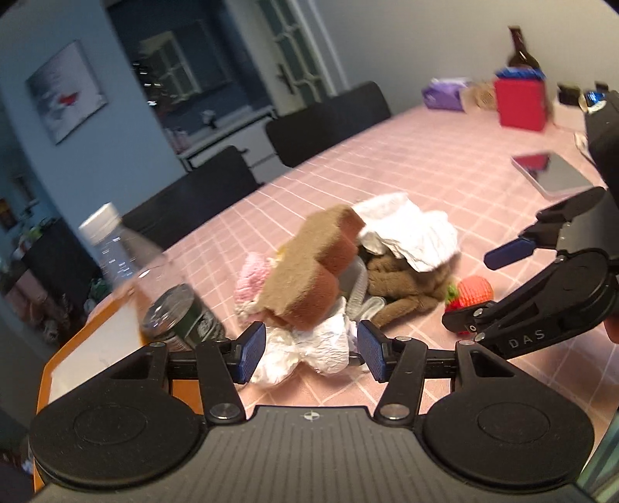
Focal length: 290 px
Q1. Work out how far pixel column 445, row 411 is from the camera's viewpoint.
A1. roughly 5.6 centimeters

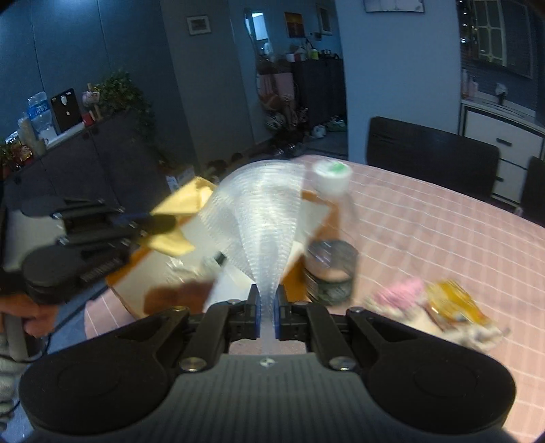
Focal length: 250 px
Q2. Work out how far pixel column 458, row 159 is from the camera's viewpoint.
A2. roughly 52.6 centimeters

